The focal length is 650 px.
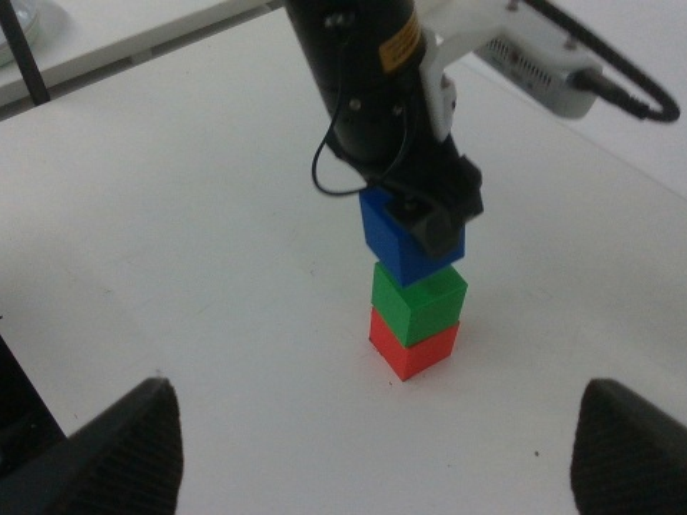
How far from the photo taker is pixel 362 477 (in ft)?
1.583

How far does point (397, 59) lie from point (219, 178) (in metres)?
0.407

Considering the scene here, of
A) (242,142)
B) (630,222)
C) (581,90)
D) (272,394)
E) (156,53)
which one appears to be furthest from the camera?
(156,53)

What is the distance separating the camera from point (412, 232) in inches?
15.18

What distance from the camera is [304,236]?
623mm

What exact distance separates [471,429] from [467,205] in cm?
21.7

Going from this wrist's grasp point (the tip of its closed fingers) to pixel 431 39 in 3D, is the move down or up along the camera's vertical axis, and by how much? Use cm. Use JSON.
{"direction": "up", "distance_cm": 13.4}

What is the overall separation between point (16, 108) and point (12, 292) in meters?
0.310

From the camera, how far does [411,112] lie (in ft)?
1.038

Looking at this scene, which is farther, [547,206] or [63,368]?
[547,206]

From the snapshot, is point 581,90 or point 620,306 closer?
point 581,90

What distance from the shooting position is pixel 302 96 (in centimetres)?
75.2

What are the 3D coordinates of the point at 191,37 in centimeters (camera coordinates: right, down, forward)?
(-20.5, -29.6, 87.5)

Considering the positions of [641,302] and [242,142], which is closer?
[641,302]

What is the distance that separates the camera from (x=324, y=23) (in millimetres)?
271

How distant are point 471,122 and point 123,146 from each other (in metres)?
0.385

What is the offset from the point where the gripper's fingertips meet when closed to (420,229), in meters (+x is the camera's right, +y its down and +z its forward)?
(0.039, -0.048, 0.263)

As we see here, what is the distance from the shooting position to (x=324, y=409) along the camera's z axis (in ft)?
1.687

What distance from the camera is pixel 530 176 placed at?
27.08 inches

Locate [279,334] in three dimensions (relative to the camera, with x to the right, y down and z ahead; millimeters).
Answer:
(-55, 66, 556)

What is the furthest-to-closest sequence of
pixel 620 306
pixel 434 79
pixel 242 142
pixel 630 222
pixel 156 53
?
1. pixel 156 53
2. pixel 242 142
3. pixel 630 222
4. pixel 620 306
5. pixel 434 79

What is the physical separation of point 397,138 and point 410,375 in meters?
0.260

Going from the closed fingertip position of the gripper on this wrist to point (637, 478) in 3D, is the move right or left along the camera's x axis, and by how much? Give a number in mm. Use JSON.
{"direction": "right", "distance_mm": 37}

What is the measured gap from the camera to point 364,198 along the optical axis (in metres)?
0.414

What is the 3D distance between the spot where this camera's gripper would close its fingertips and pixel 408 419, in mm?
407

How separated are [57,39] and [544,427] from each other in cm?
71.4

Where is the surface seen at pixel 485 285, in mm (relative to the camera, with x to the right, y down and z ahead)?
(131, 26, 598)
